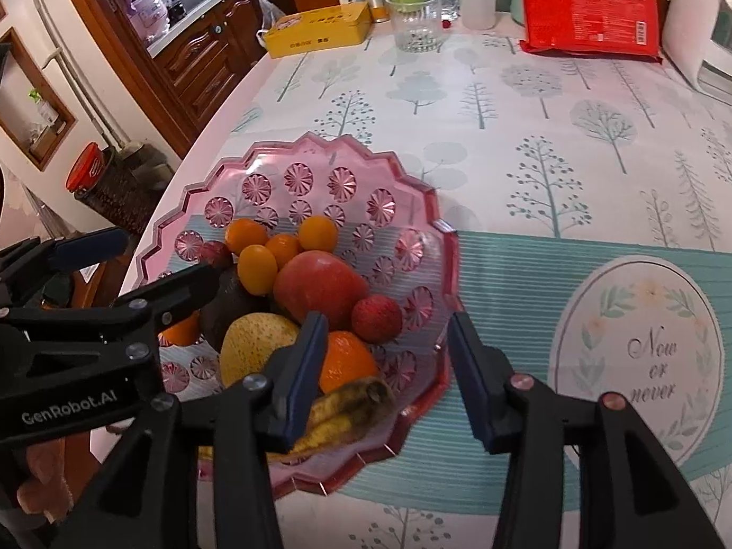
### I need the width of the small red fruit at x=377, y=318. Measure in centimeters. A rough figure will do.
3

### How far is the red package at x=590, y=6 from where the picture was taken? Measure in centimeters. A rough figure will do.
32

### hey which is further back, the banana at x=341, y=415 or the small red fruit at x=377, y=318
small red fruit

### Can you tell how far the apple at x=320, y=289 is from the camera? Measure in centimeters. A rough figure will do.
20

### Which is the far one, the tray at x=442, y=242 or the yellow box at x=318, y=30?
yellow box

